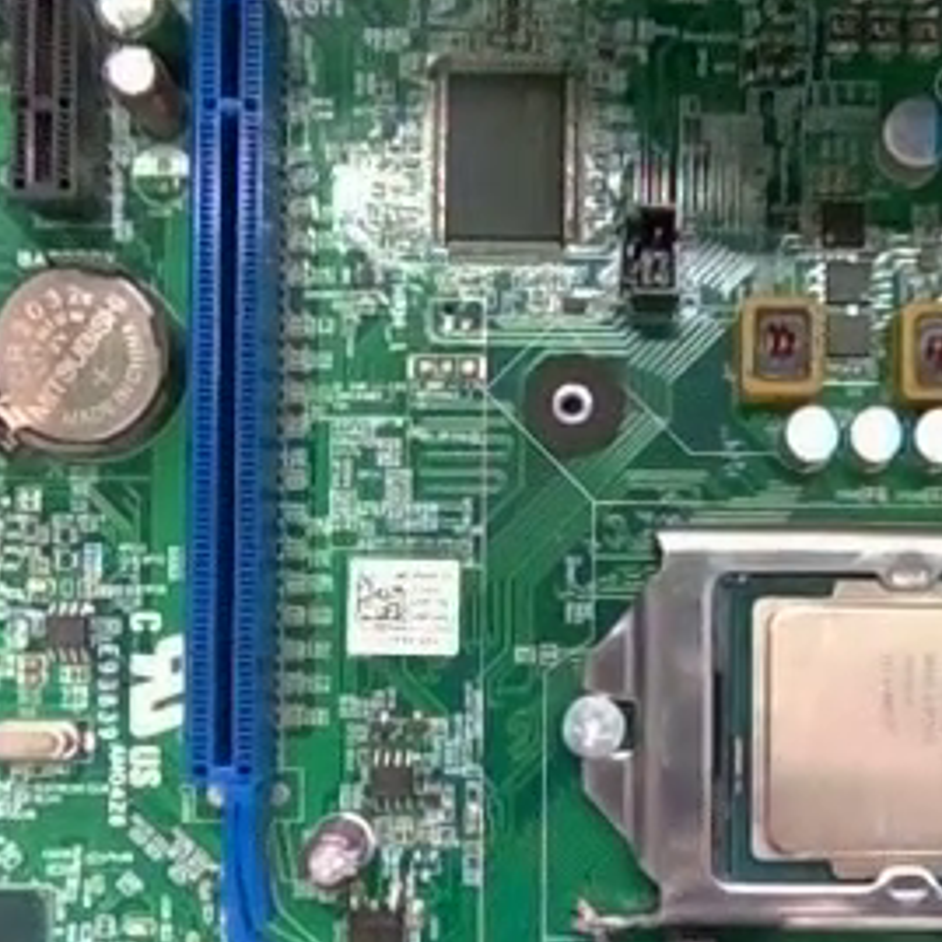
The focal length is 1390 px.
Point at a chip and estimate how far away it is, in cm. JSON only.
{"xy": [891, 726], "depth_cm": 16.0}
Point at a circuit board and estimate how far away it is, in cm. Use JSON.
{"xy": [425, 751], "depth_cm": 16.4}
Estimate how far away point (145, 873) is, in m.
0.163
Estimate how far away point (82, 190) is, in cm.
15.5
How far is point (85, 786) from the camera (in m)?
0.163
